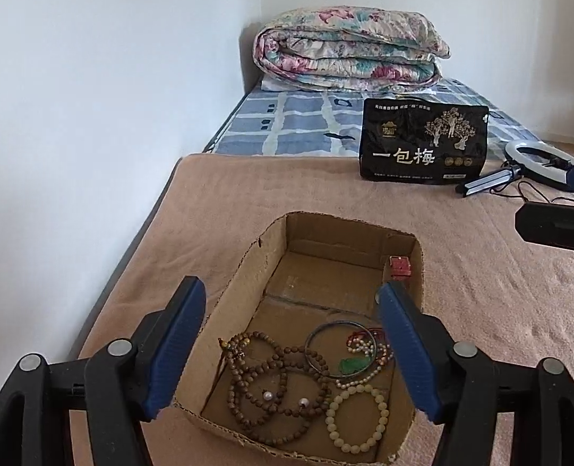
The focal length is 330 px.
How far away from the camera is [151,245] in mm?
438

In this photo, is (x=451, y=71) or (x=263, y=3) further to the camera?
(x=451, y=71)

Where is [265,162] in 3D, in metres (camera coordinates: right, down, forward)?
(-0.041, -0.137, 0.624)

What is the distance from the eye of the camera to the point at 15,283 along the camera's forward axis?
0.757 feet

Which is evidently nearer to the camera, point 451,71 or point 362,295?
point 362,295

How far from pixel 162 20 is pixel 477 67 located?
1.66 meters

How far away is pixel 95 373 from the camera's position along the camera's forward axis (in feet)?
0.22

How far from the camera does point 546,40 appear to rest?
120.7cm

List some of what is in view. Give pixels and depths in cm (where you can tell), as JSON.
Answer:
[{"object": "shallow cardboard box", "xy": [254, 274], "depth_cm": 34.8}, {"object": "green pendant", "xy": [351, 365], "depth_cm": 28.9}, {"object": "blue checked sheet", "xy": [289, 122], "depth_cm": 87.0}, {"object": "thin dark bangle", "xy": [334, 344]}, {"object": "pale bead bracelet", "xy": [356, 417]}]

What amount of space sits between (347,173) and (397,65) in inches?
29.94

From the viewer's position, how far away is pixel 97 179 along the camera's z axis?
36.3cm

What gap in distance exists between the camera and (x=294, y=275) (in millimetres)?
387

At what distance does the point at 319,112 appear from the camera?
36.11 inches

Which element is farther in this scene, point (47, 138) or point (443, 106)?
point (443, 106)

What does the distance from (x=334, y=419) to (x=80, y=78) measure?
1.456 feet

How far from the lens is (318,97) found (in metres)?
1.06

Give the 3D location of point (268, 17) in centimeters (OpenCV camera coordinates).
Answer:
(-9.2, -105.3, 135.5)

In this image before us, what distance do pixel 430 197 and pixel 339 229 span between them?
239 millimetres
